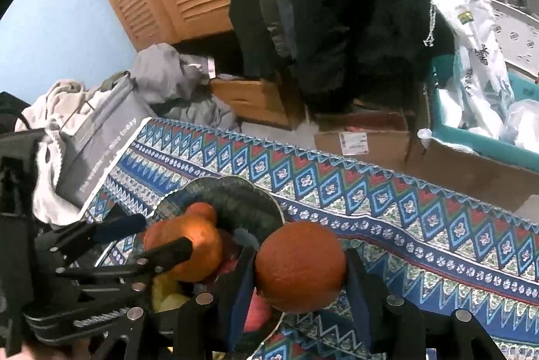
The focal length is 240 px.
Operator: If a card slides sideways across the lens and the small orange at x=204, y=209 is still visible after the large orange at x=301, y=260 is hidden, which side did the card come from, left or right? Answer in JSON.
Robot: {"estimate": "right"}
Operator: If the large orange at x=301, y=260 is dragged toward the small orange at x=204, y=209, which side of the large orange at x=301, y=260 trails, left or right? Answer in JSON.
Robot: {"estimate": "right"}
